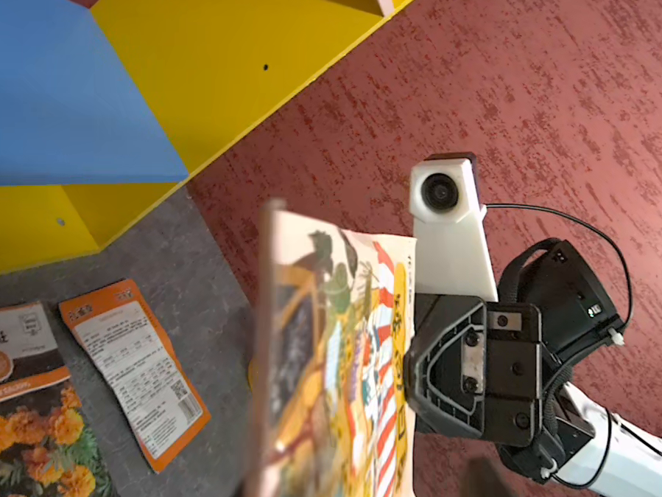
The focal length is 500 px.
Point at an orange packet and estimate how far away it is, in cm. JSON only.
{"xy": [108, 317], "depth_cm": 50.7}
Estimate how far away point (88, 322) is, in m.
0.483
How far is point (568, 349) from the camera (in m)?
0.334
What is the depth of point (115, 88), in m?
0.484
